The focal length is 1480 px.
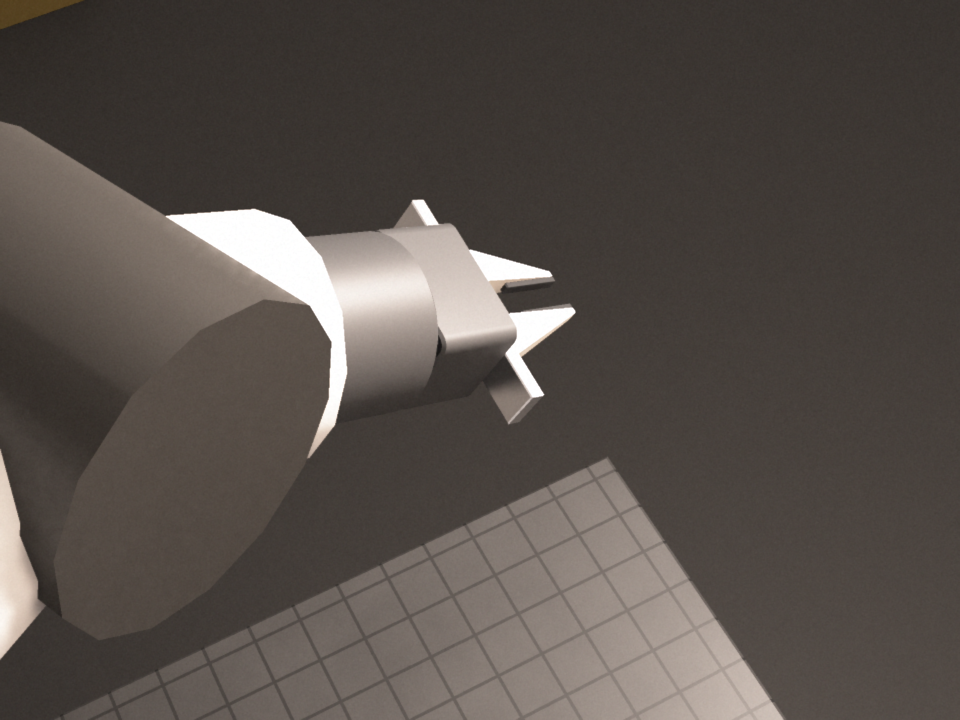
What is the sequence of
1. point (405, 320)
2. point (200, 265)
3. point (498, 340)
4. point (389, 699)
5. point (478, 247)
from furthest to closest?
point (478, 247)
point (389, 699)
point (498, 340)
point (405, 320)
point (200, 265)

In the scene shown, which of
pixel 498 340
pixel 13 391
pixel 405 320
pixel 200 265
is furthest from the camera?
pixel 498 340

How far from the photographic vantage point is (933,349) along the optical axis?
1.74m

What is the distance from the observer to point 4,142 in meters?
0.40

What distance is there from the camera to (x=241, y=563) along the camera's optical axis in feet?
5.25

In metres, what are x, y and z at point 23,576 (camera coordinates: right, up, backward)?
(-0.110, -0.052, -0.357)

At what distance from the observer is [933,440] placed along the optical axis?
1.67 metres

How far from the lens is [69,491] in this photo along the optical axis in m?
0.34

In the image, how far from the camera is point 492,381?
503 millimetres

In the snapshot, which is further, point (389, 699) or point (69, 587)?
point (389, 699)

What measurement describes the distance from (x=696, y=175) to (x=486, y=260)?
1.42 m

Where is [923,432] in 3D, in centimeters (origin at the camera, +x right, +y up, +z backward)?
(50.1, -8.2, -167.6)

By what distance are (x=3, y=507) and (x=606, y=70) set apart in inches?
68.89

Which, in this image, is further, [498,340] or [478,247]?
[478,247]

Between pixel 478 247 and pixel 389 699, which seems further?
pixel 478 247

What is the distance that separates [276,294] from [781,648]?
4.080 ft

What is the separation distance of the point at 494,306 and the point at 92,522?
176 mm

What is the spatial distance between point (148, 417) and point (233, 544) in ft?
0.27

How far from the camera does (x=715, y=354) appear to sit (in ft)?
5.72

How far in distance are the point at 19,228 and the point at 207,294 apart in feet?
0.17

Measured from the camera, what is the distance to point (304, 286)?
0.42m

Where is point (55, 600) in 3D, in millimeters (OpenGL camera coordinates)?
(-104, -59, -362)

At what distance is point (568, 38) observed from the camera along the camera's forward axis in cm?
206.0
